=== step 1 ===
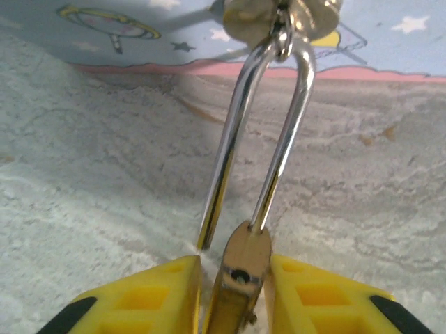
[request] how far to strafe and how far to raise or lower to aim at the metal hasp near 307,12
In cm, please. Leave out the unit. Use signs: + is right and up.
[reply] +2, +8
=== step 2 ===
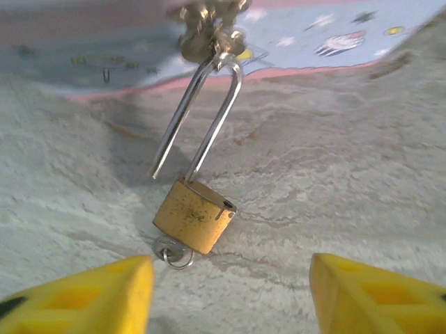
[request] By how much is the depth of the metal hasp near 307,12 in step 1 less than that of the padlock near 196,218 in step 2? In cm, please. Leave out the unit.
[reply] 6
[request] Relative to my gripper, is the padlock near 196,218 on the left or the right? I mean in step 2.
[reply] left
